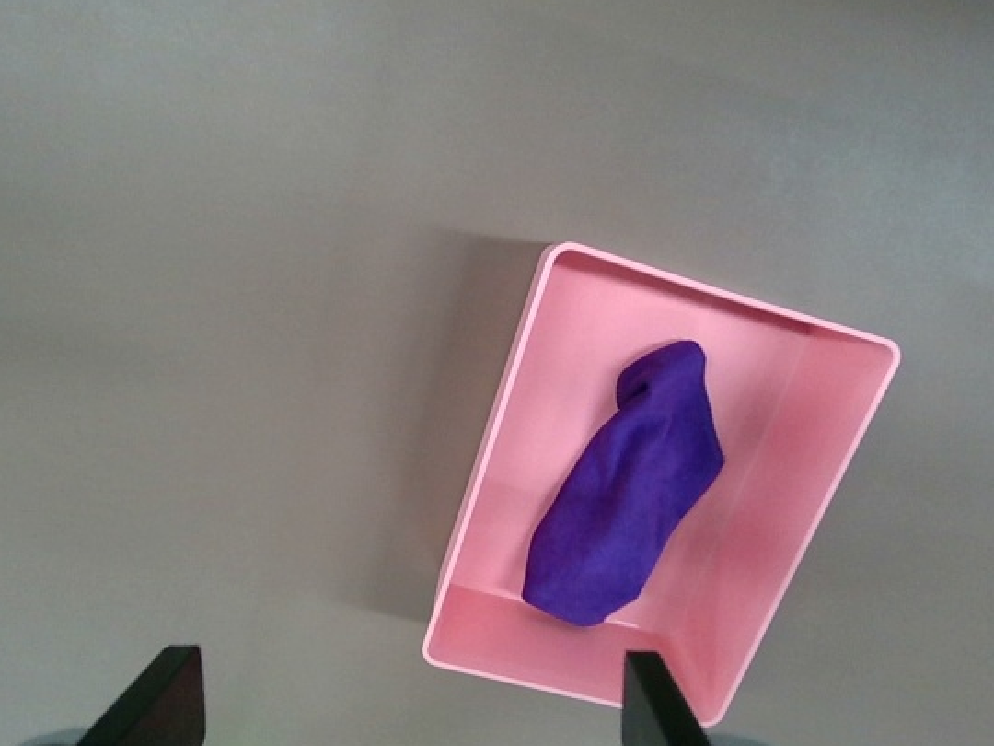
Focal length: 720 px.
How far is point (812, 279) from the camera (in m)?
0.541
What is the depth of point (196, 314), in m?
0.543
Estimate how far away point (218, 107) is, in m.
0.497
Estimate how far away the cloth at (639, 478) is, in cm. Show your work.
Physical span ≈ 24.2 cm
Edges: (562, 620), (704, 360)
Span in pixels = sqrt((704 - 562)^2 + (620 - 360)^2) = 296 px
Distance = focal length * physical span / span in pixels = 720 * 24.2 / 296 = 58.9 cm
